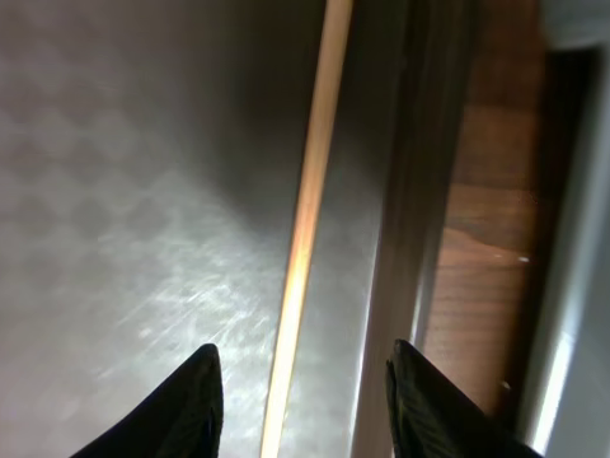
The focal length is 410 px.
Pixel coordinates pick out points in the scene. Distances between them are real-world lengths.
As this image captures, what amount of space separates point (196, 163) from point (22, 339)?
8.9 cm

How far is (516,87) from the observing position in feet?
0.411

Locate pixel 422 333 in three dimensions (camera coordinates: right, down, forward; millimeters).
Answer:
(41, 37, 146)

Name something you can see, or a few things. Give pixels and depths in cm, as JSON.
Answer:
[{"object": "brown serving tray", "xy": [61, 192], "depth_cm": 12.8}, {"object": "chopstick", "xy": [304, 241], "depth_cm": 13.4}]

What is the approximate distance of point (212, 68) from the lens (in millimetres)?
120

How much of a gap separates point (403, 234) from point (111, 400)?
0.121 metres

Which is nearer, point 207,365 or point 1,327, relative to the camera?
point 207,365

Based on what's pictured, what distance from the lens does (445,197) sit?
133 mm

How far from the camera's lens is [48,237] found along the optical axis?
132 mm

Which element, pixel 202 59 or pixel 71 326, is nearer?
pixel 202 59

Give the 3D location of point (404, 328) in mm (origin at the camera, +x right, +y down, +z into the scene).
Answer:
(35, 35, 145)

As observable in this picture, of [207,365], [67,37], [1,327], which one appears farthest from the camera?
[1,327]

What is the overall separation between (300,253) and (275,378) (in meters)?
0.048

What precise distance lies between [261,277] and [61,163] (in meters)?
0.072

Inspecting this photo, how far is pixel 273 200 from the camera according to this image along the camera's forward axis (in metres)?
0.131

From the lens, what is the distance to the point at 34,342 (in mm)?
142

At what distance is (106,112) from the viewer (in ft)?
0.400

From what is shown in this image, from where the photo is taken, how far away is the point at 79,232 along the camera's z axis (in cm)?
13.2
